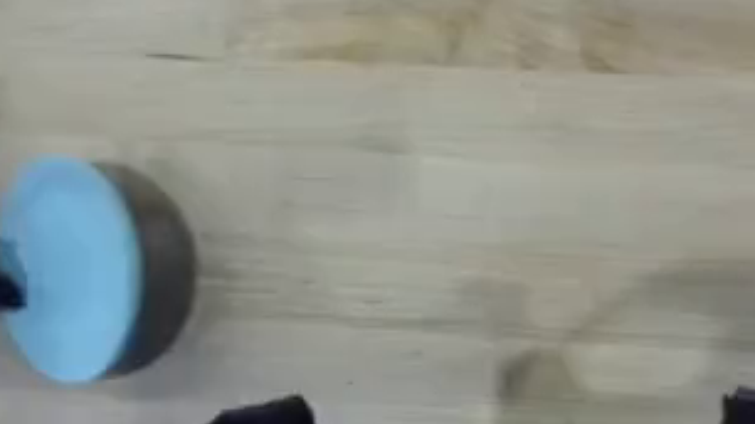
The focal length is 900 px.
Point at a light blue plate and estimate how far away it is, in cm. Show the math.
Position in the image: (70, 257)
Edges: (69, 159), (69, 380)
Size in pixels = 380 - 159 = 221 px
Real size: about 11.3 cm
Distance from the camera = focal length * real size / size in pixels = 900 * 11.3 / 221 = 46.0 cm
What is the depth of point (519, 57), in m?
0.459
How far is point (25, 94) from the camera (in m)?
0.481
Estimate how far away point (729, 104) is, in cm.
45.0
